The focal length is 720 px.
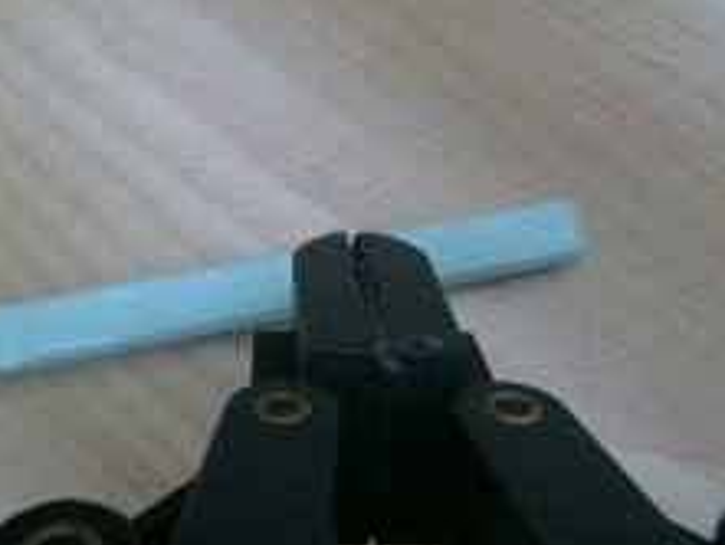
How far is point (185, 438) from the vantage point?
4.96 inches

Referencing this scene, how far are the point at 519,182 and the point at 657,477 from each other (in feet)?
0.195

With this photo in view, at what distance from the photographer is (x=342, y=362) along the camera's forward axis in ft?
0.252

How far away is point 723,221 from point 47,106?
0.136 metres

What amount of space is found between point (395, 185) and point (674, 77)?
0.063 m

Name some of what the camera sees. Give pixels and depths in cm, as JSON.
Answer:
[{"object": "toothbrush", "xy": [96, 320], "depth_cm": 12.4}]

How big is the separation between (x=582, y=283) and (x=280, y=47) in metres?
0.076

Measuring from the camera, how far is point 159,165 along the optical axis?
0.137 m

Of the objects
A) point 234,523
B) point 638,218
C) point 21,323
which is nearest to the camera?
point 234,523

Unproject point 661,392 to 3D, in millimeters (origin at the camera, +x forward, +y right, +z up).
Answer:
(137, 54, -22)

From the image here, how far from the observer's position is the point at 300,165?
0.140m

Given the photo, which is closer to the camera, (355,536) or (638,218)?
(355,536)

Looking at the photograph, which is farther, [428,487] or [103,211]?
[103,211]

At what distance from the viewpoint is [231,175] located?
0.138 m

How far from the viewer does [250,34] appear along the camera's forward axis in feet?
0.476

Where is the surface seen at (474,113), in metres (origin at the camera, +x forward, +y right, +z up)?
(0.146, 0.022, 0.032)

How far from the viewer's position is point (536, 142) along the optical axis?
0.146 meters

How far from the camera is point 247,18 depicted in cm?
14.6
